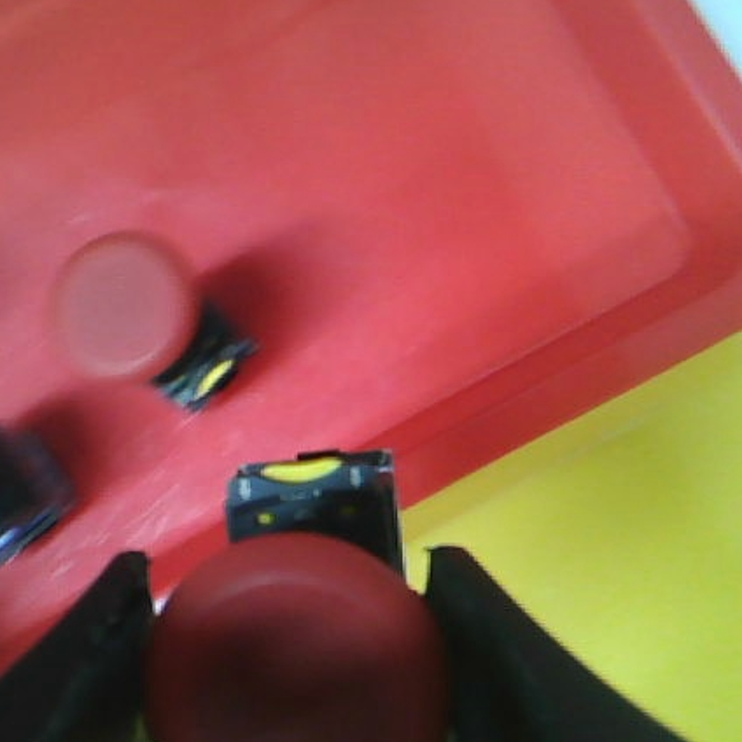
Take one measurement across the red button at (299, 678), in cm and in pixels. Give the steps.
True span ≈ 3.2 cm
Edges: (147, 678), (445, 678)
Span in the image = 445 - 147 = 298 px
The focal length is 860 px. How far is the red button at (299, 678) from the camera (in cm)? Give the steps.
Distance = focal length × true span / span in the image = 860 × 3.2 / 298 = 9.2 cm
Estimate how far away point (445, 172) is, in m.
0.29
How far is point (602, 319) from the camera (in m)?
0.27
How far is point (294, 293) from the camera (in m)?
0.29
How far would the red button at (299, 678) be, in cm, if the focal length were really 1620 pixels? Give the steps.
Distance = focal length × true span / span in the image = 1620 × 3.2 / 298 = 17.4 cm
